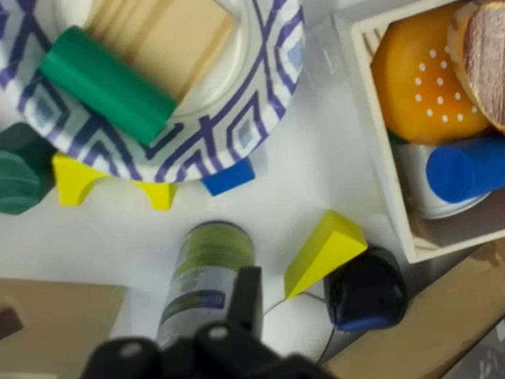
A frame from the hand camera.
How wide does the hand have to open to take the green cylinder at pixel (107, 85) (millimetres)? 29 mm
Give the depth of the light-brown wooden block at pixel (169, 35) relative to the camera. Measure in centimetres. 25.5 cm
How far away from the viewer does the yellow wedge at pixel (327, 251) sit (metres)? 0.292 m
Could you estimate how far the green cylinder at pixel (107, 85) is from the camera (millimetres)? 241 mm
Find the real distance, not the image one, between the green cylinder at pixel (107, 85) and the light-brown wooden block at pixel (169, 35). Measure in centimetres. 4.3 cm
